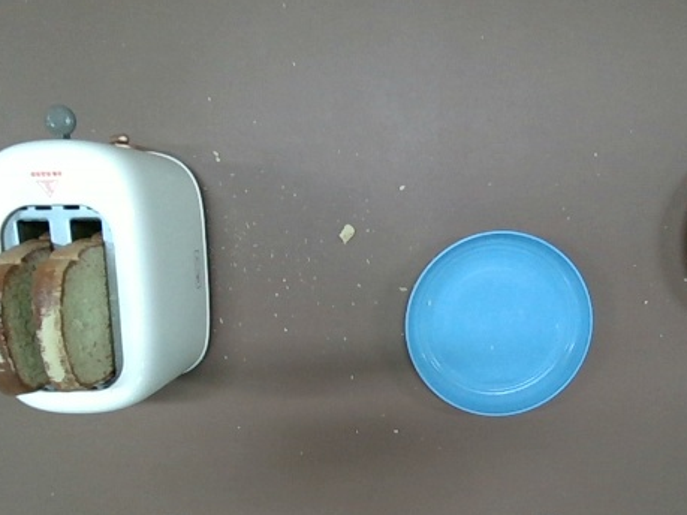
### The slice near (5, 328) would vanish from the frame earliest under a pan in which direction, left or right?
Right

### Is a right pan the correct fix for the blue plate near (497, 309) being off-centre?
Yes

